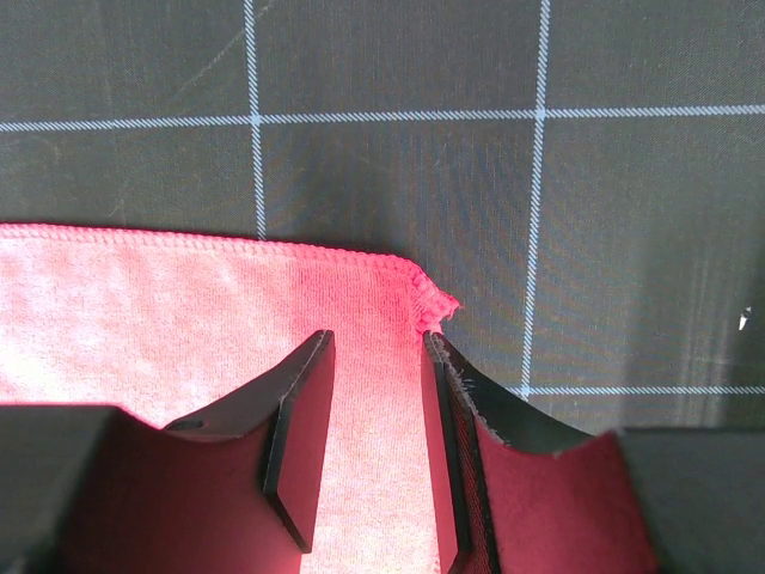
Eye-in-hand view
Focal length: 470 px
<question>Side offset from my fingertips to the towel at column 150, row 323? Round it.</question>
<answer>4 inches to the left.</answer>
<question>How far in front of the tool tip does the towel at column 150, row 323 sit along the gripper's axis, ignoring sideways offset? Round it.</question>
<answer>1 inch.</answer>
